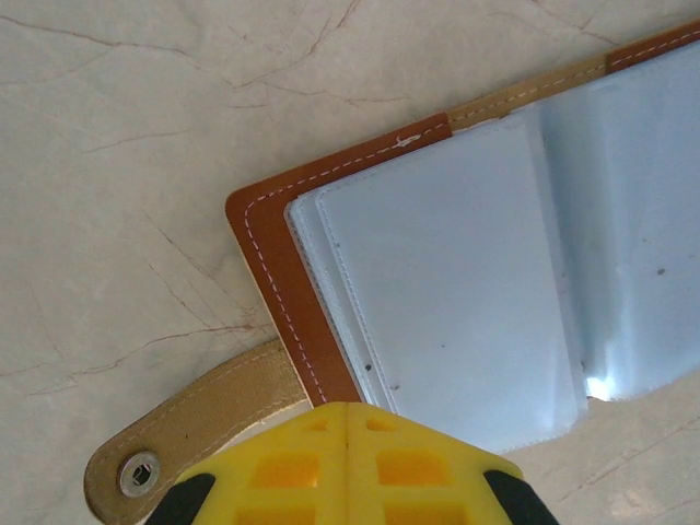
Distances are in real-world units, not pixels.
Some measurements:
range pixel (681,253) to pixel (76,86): 15.8 centimetres
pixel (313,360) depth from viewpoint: 11.5 centimetres
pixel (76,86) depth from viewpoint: 9.1 centimetres
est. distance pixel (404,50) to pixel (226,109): 4.4 centimetres
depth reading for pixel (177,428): 10.9 centimetres
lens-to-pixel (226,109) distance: 9.8 centimetres
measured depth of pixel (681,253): 11.8 centimetres
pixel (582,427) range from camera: 14.9 centimetres
